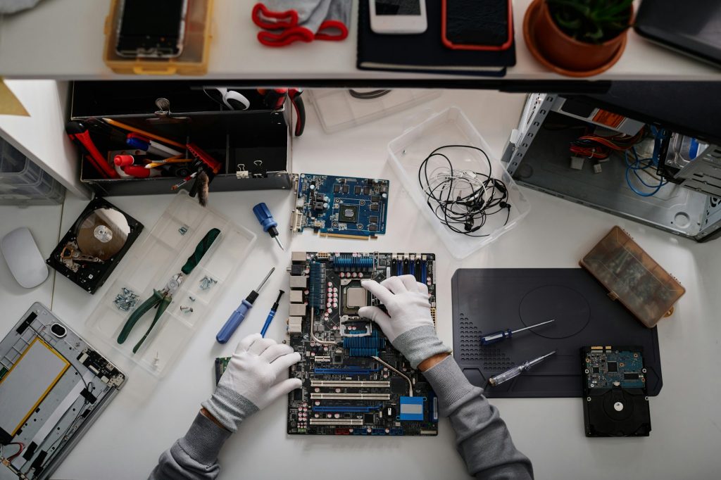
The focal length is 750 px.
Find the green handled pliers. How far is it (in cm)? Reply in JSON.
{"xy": [167, 292], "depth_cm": 123.7}
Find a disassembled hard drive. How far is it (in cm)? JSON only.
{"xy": [94, 244], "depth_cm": 125.5}
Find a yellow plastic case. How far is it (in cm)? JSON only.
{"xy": [633, 276], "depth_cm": 126.1}
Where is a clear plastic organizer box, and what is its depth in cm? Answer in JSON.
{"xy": [158, 273], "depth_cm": 126.3}
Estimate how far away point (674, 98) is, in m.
1.09
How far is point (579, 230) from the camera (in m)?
1.29
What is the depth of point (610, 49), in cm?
92.8
